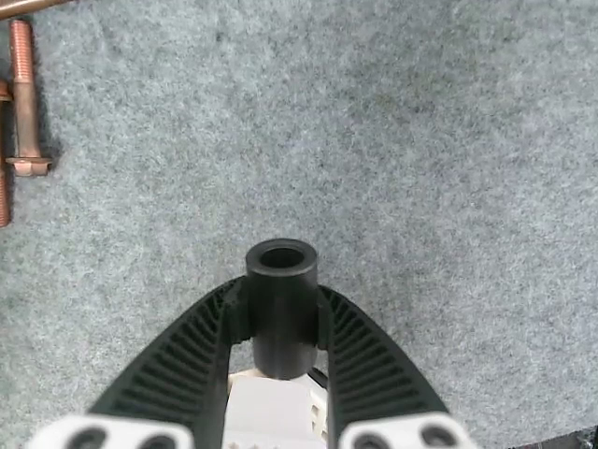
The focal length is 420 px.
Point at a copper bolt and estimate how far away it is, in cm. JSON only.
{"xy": [30, 164], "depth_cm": 21.0}
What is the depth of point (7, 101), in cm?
21.6
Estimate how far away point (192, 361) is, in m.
0.094
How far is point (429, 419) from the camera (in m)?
0.076
